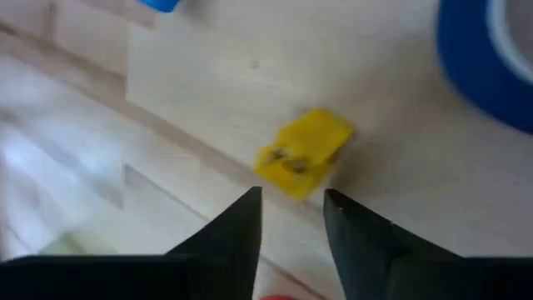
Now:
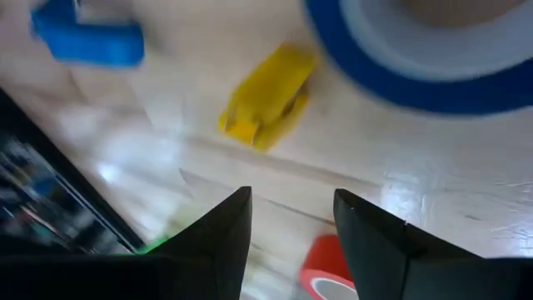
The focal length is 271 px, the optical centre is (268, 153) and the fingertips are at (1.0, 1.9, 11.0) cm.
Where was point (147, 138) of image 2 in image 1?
[105, 116]
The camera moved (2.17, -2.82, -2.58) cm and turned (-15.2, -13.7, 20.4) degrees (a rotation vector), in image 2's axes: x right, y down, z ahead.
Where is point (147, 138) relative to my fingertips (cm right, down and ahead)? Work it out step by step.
Match in image 1: (105, 116)
Lens distortion: small
Without the rotation = (105, 116) rotated by (15.2, 13.7, -20.4) degrees = (163, 94)
Shift in y = 94 - 138 = -44 px
Pixels from centre = 94 - 153 = -59 px
Depth = (focal length · move down - pixels from centre · move ahead) / shift = (271 · (-2.82) - (-59) · (-2.58)) / (-44) = (-764.22 - 152.22) / (-44) = -916.44 / (-44) = 20.8 cm
Right of the camera = (x - centre x) · depth / focal length = (147 - 268) · 20.8 / 271 = -9.3 cm
Down from the camera = (y - centre y) · depth / focal length = (138 - 153) · 20.8 / 271 = -1.2 cm
Offset = (right, down, depth) - fingertips = (-9.3, -1.2, 20.8) - (1.0, 1.9, 11.0) = (-10.3, -3.1, 9.8) cm
Would closing now pinch that exact spot? no
